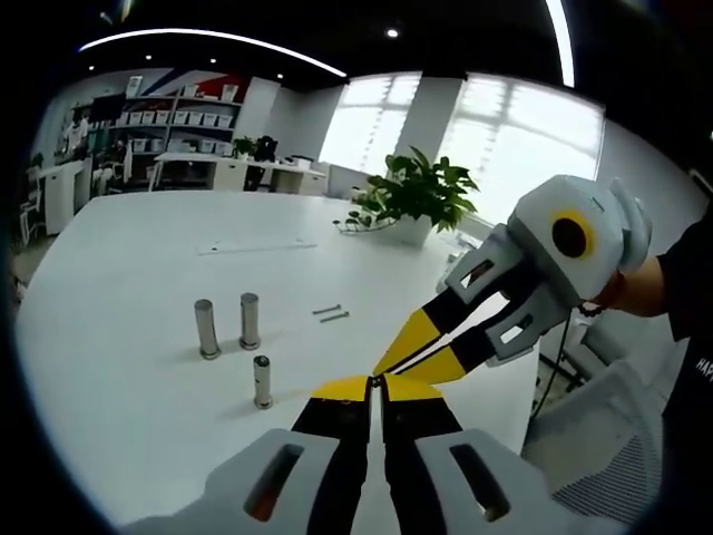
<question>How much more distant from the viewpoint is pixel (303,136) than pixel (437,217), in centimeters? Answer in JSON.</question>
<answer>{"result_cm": 386}</answer>
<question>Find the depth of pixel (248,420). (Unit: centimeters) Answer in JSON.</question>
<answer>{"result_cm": 16}</answer>
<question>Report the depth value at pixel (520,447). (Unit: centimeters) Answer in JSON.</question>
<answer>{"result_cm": 19}</answer>
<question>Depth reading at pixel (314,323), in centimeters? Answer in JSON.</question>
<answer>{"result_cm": 32}</answer>
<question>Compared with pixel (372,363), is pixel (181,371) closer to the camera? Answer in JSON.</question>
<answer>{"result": true}</answer>
